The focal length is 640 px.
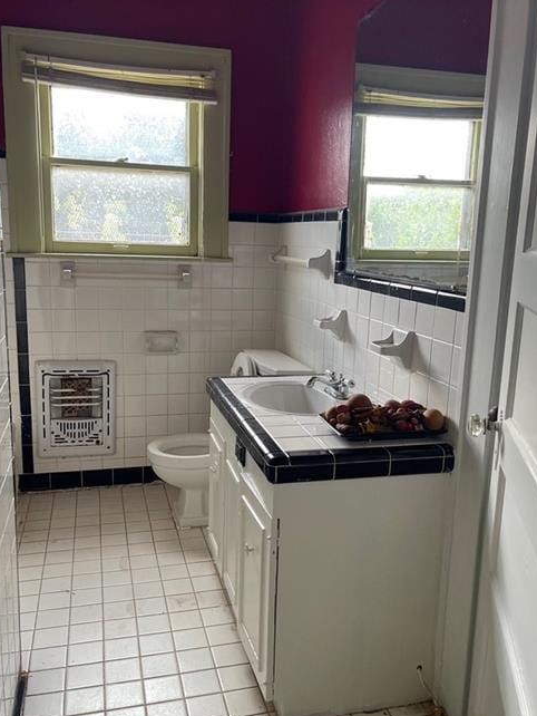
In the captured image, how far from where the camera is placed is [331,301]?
9.29 ft

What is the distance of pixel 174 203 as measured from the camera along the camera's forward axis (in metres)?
3.47

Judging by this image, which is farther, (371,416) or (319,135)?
(319,135)

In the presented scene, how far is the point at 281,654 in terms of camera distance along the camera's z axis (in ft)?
6.06

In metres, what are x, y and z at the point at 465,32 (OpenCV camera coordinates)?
(0.56, -0.93, 1.83)

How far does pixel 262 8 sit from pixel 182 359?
74.7 inches

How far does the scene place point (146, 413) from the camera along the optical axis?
3571 millimetres

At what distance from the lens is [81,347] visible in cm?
340

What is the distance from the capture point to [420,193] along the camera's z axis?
2151 millimetres

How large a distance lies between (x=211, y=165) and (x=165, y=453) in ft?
5.03

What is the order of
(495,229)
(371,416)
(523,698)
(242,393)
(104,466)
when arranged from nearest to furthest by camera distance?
(523,698) < (495,229) < (371,416) < (242,393) < (104,466)

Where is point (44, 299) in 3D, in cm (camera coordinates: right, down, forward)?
(-116, -30, 332)

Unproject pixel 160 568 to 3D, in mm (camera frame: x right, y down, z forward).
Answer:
(-461, 902, 2735)

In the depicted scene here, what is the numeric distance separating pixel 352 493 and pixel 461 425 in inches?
14.5

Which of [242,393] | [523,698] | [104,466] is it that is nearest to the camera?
[523,698]

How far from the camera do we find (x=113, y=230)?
3389mm

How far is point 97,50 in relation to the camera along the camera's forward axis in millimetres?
3151

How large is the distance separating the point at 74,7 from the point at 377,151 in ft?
5.74

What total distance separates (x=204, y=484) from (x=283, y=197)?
1.61 meters

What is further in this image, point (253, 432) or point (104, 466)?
point (104, 466)

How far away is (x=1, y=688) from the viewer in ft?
5.17

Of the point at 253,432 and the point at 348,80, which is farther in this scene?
the point at 348,80

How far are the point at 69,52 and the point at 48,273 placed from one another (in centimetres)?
107
